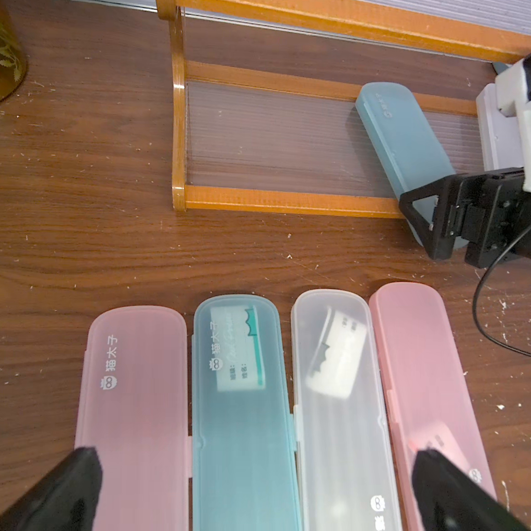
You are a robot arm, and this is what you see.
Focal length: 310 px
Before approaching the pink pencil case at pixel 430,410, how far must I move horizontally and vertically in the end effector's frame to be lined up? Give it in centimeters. right by 14.0 / down by 12.1
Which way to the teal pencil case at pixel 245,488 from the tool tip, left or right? left
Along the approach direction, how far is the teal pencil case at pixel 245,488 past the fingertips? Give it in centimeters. 7.0
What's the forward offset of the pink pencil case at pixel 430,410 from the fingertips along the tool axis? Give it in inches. 4.9
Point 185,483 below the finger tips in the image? yes
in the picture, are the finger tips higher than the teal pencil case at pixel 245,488 yes
